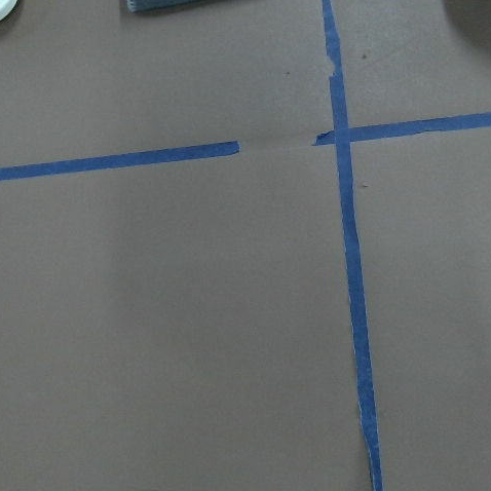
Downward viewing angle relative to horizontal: 76 deg
